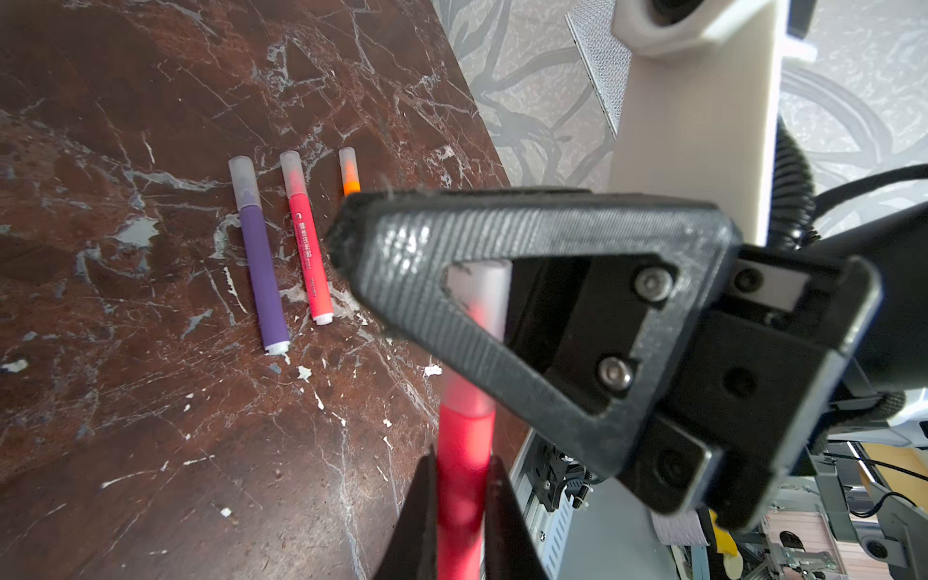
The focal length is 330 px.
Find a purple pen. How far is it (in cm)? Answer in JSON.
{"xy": [272, 323], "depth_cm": 21.9}
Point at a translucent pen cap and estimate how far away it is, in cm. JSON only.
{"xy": [239, 164], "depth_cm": 23.3}
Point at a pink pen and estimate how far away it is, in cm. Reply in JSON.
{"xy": [304, 228], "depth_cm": 25.8}
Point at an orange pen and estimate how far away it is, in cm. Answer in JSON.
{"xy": [346, 153], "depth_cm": 31.8}
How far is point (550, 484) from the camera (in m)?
0.417
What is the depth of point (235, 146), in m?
0.247
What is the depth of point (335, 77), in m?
0.353
